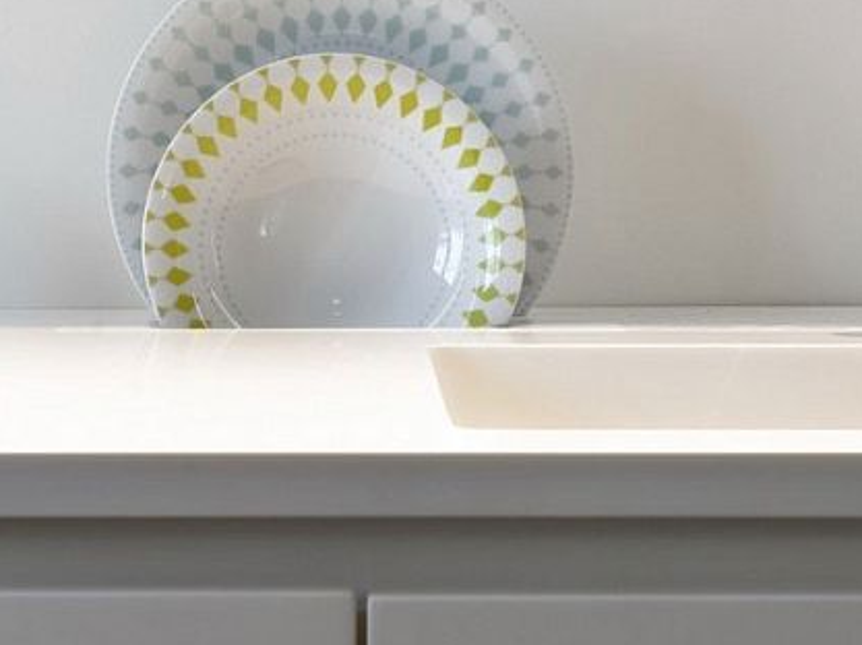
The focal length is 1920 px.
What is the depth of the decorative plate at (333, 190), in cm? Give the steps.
Opposite edges: (142, 204), (524, 204)
True size ≈ 23.6 cm
Apparent size = 524 − 142 = 382 px
Depth = focal length × true size ÷ apparent size = 1920 × 23.6 ÷ 382 = 118.6 cm
